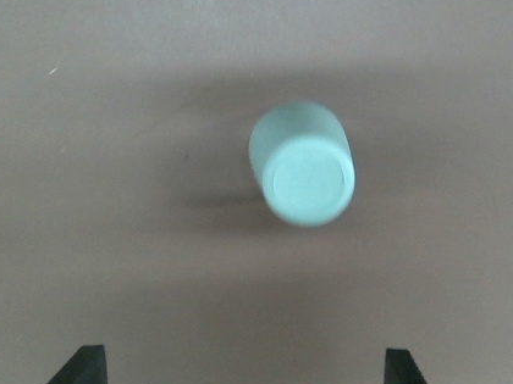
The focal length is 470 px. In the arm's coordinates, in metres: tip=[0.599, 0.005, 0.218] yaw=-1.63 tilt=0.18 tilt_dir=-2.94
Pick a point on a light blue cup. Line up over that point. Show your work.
Light blue cup: pixel (298, 146)
Going straight down, the gripper lands at: (252, 186)
Error right in the picture ≈ 0.028 m
Error up in the picture ≈ 0.048 m
Picture right, in the arm's axes = (cos(yaw), sin(yaw)) = (cos(-1.63), sin(-1.63)) = (-0.059, -0.998)
Picture up, in the arm's axes = (-sin(yaw), cos(yaw)) = (0.998, -0.059)
Move = error right · picture right + error up · picture up = 0.028 · (-0.059, -0.998) + 0.048 · (0.998, -0.059) = (0.046, -0.031) m
Target = tip + move = (0.599, 0.005) + (0.046, -0.031) = (0.645, -0.026) m
Distance to move = √(0.046² + (-0.031)²) = 0.055 m
Lined up to begin with (within 0.02 m)? 0.055 ≥ 0.02, so no
